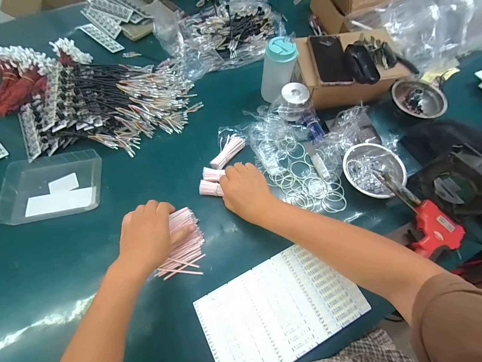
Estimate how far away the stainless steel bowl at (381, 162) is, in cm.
48.9
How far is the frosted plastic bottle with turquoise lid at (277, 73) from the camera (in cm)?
54.4
